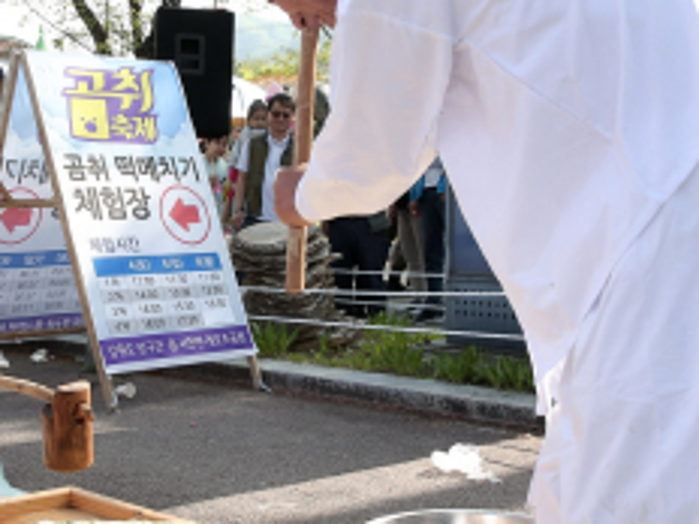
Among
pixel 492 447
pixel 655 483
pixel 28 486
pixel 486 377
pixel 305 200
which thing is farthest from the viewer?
pixel 486 377

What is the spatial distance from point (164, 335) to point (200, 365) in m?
1.32

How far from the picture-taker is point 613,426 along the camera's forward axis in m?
2.02

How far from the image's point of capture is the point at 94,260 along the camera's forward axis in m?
6.88

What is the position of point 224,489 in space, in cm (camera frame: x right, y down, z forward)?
(-55, 100, 522)

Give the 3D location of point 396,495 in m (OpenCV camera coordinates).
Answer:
(0.19, 1.00, 5.18)

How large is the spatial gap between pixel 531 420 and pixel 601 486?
14.8 feet

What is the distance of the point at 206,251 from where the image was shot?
7541 millimetres

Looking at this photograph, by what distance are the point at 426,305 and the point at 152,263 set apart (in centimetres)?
299

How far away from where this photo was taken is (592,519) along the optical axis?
2058 mm

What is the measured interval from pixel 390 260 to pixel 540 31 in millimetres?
9210

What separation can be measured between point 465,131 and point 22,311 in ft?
20.7

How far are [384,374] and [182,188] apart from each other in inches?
68.6

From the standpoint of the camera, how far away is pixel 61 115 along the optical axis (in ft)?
23.3

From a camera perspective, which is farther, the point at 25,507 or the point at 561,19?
the point at 25,507

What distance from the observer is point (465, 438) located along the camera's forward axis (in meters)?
6.40

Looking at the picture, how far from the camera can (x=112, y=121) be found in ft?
24.2

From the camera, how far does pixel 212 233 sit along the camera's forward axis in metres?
7.64

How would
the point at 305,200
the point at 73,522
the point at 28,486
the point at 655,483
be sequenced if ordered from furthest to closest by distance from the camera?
1. the point at 28,486
2. the point at 73,522
3. the point at 305,200
4. the point at 655,483

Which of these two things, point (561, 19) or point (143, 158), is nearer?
point (561, 19)

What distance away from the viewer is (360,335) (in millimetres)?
8935

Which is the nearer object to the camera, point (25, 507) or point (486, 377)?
point (25, 507)

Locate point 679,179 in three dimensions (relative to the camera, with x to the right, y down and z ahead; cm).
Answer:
(52, -13, 201)
